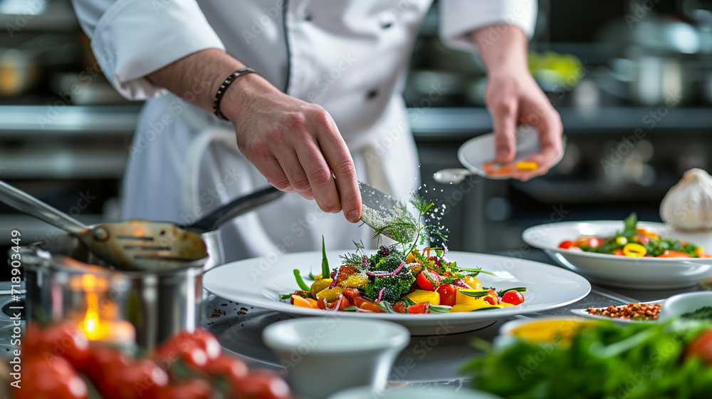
Find which of the black beaded bracelet and the red tomato at (58,343) lies farther from the camera.

The black beaded bracelet

If I'm looking through this camera, how far away is the white dinner plate at (508,276)?

Around 104.3cm

Which is closest to the camera between the surface at (177,8) and the yellow bell pepper slice at (473,307)?

The yellow bell pepper slice at (473,307)

The surface at (441,297) or the surface at (251,43), farther from camera?

The surface at (251,43)

What's the distance from my viewpoint to the surface at (623,264)?

Around 103.5cm

I need the actual distance from the white dinner plate at (508,276) to the yellow bell pepper slice at (473,307), not the on-screen one.

Around 14.4cm

